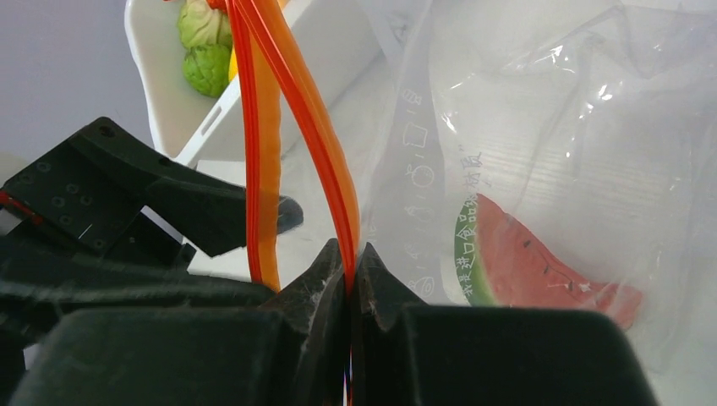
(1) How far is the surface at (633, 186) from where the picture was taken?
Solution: 28.6 cm
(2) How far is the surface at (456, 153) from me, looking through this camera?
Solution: 36.2 cm
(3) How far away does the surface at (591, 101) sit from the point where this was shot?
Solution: 31.4 cm
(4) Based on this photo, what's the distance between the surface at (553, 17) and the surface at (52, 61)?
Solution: 63.4 cm
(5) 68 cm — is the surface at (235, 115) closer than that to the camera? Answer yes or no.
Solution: yes
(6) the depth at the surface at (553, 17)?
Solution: 33.7 cm
